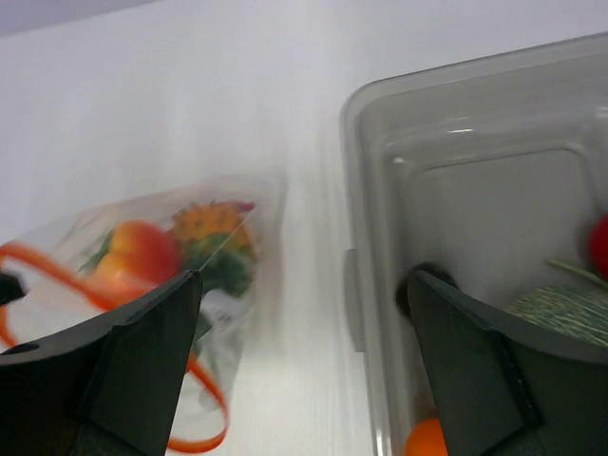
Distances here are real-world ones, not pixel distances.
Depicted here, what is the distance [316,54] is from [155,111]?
247 millimetres

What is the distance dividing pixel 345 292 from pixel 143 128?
0.38 m

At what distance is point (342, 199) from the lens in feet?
1.45

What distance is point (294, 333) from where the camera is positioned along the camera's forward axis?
1.392 feet

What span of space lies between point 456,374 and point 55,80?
737 millimetres

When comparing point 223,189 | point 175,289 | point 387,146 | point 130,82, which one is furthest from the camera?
point 130,82

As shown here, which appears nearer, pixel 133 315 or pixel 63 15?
pixel 133 315

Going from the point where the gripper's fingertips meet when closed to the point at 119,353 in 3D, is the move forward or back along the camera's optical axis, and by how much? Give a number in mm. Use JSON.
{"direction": "back", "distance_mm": 64}

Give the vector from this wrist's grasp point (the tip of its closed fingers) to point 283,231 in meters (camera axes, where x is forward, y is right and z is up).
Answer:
(0.304, -0.028, 0.020)

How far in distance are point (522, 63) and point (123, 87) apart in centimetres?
53.5

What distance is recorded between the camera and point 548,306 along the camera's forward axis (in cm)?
28.9

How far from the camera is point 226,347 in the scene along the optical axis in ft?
1.45

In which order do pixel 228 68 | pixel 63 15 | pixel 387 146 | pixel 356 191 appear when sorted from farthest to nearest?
1. pixel 63 15
2. pixel 228 68
3. pixel 387 146
4. pixel 356 191

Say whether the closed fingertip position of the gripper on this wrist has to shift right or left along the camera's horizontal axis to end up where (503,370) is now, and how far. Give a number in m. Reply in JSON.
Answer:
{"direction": "right", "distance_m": 0.043}

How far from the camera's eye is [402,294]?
0.40 meters

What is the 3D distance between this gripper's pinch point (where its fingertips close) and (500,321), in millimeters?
76

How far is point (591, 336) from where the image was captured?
25.7 cm

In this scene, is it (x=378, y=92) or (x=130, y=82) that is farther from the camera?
(x=130, y=82)

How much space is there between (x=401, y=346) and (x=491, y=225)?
161 millimetres

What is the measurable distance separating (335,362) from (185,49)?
0.49 meters

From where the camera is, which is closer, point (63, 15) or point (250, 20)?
point (250, 20)

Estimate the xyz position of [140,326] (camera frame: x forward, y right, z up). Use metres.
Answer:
(0.096, -0.043, -0.024)

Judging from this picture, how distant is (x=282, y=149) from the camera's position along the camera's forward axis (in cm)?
47.6

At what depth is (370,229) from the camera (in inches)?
13.98

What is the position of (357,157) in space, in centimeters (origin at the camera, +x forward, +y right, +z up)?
(36.3, 4.9, 7.3)

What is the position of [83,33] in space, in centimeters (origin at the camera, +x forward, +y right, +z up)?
(61.0, -37.3, 32.9)

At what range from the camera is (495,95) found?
1.208 ft
